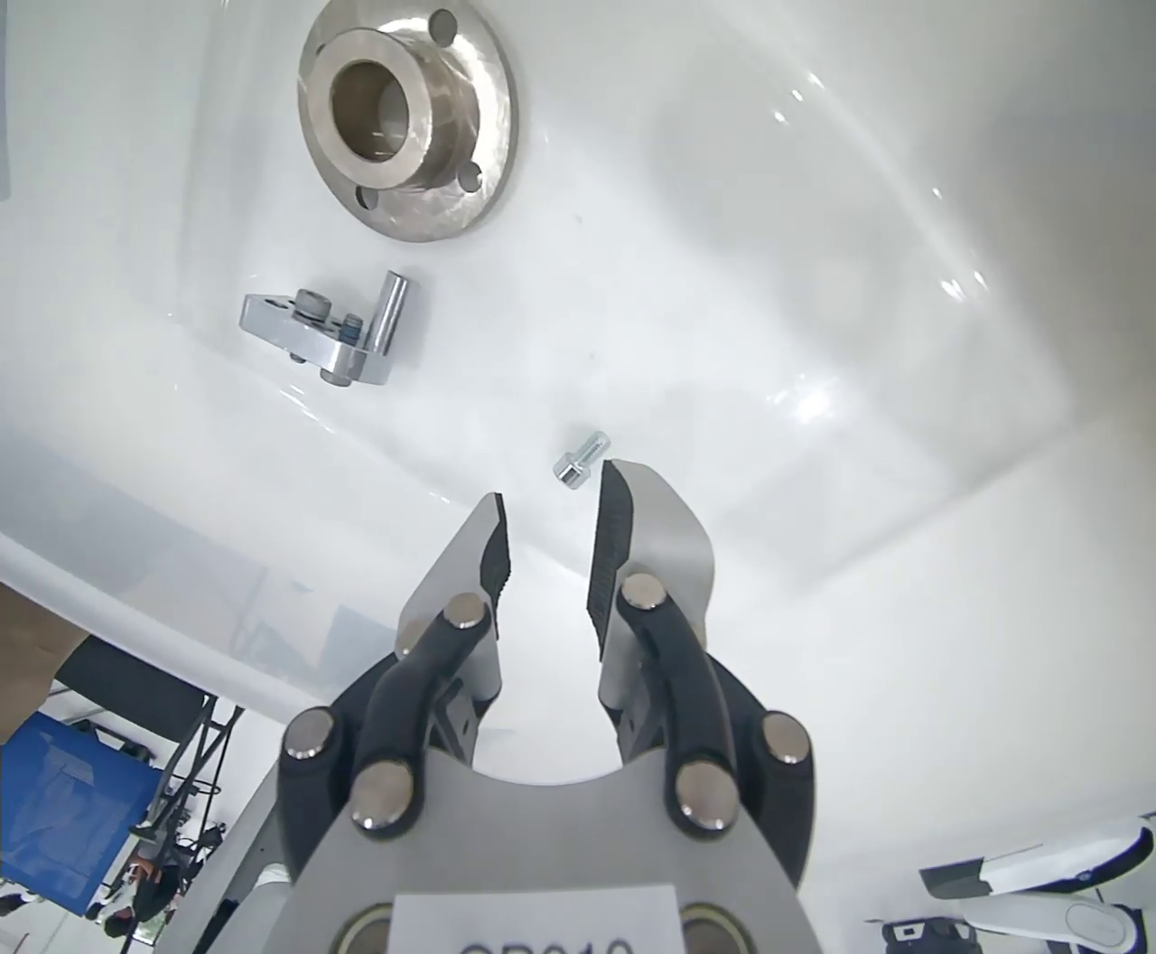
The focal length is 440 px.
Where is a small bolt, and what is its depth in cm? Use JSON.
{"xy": [581, 457], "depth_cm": 16.3}
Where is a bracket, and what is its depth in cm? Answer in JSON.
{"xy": [330, 334], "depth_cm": 13.3}
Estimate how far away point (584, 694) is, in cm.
26.6
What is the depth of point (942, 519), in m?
0.161
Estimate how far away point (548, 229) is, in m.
0.123
